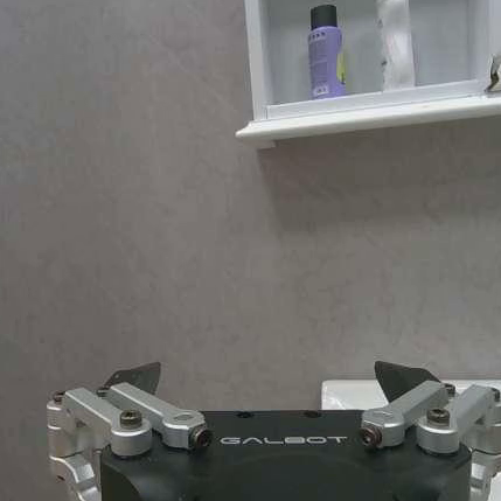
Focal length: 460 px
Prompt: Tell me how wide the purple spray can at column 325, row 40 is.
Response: 4.0 centimetres.

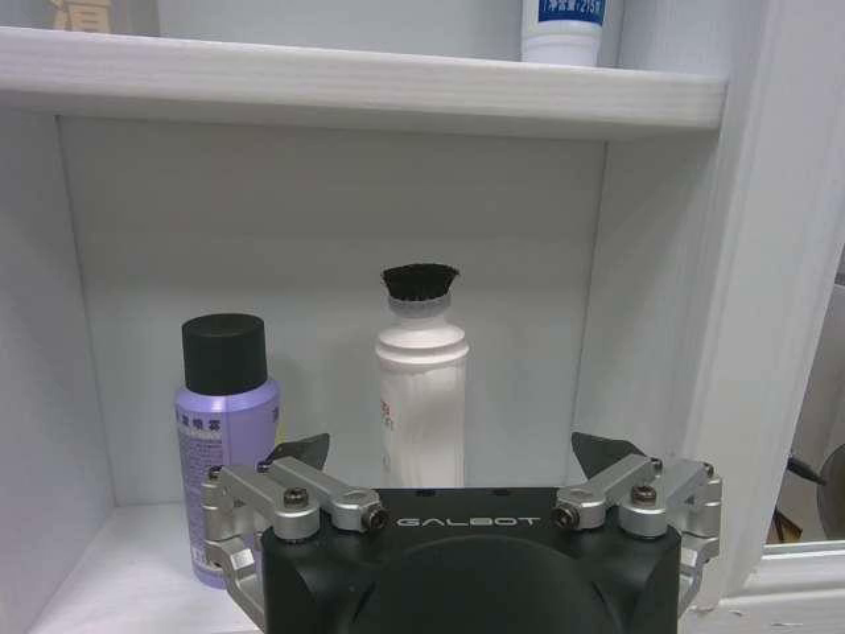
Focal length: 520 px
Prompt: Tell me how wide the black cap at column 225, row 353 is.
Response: 3.3 centimetres.

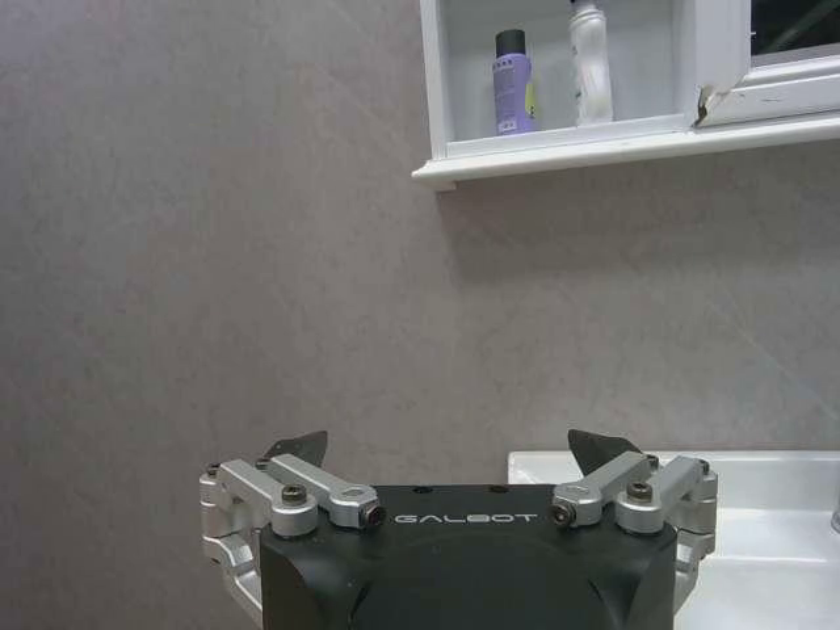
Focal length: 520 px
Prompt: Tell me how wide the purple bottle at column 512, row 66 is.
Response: 4.1 centimetres.

